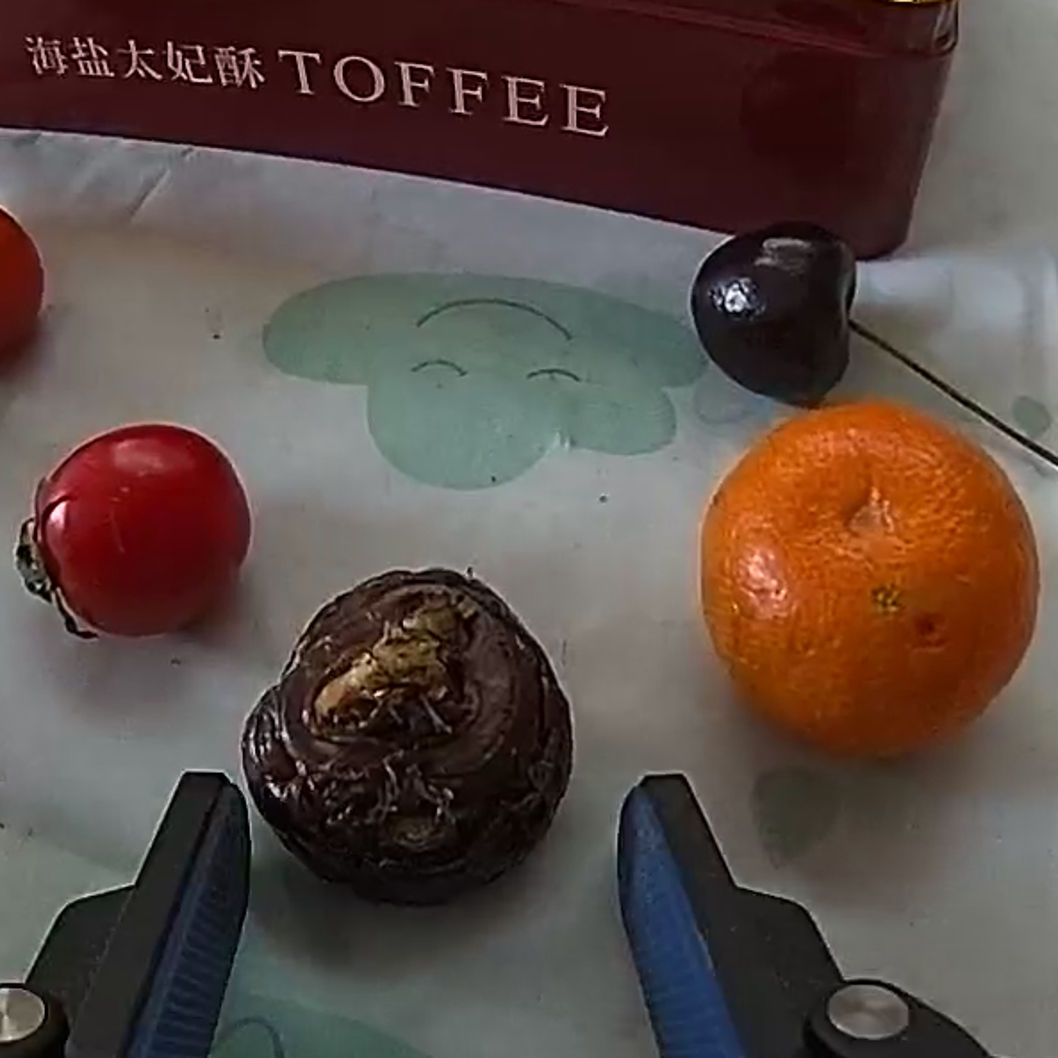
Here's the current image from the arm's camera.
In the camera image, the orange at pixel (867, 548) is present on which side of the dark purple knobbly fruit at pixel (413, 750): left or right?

right

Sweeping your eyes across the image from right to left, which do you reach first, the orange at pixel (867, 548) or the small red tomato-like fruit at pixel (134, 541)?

the orange

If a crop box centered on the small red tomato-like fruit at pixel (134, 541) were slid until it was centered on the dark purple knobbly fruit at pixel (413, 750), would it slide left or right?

right

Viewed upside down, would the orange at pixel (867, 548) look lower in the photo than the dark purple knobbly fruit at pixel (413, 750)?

yes

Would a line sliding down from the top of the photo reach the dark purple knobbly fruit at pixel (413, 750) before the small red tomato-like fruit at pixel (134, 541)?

no

